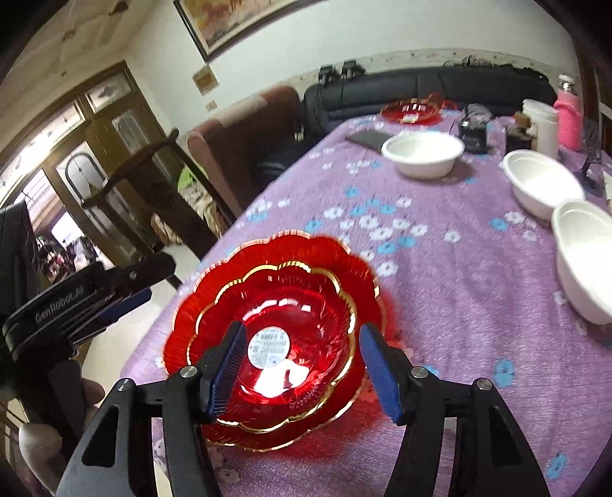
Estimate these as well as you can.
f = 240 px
Operator: From the camera's point of view, which is nearer: the point at (362, 99) or the point at (349, 154)?
Robot: the point at (349, 154)
Operator: What distance is the point at (367, 449) from the camera at? Use centimeters.
Robot: approx. 12.0 centimeters
Operator: Where along the depth axis is the point at (476, 171), counting from the camera? Use centimeters.
Robot: approx. 26.8 centimeters
Operator: How far off is the point at (166, 170) from whoever took this picture? Use centimeters.
Robot: approx. 265.6 centimeters
Operator: I'd like to know the distance between the point at (367, 449) and the point at (476, 171). Use centimeters.
Robot: approx. 38.2 centimeters
Operator: What's the 3D distance the point at (346, 101) to the point at (362, 99)? Use centimeters.
Robot: approx. 11.2 centimeters
Operator: What's the depth of the point at (346, 101) in this frame? Use centimeters.
Robot: approx. 123.2 centimeters
Operator: Find the distance between the point at (150, 314) and the camera. Use centimeters.
Robot: approx. 169.6 centimeters
